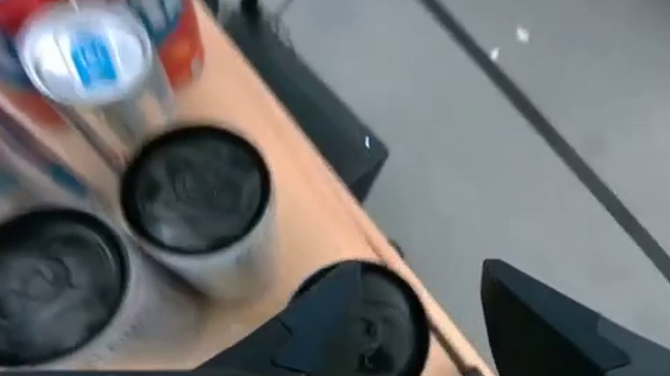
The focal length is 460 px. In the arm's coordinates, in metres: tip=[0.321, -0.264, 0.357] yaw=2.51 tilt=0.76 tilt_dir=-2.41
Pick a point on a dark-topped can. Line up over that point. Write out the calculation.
Dark-topped can: pixel (380, 329)
Where the gripper would land: (376, 314)
Gap right in the image: about 0.001 m
Gap up in the image: about -0.005 m
Image right, in the arm's axes = (cos(yaw), sin(yaw)) = (cos(2.51), sin(2.51)) = (-0.807, 0.590)
Image up, in the arm's axes = (-sin(yaw), cos(yaw)) = (-0.590, -0.807)
Move = gap right * image right + gap up * image up = 0.001 * (-0.807, 0.590) + (-0.005) * (-0.590, -0.807) = (0.002, 0.005) m
Goal = tip + move = (0.321, -0.264) + (0.002, 0.005) = (0.323, -0.259) m
Length of the move = sqrt(0.002^2 + 0.005^2) = 0.005 m
Lined up already (within 0.02 m)? 0.005 < 0.02, so yes
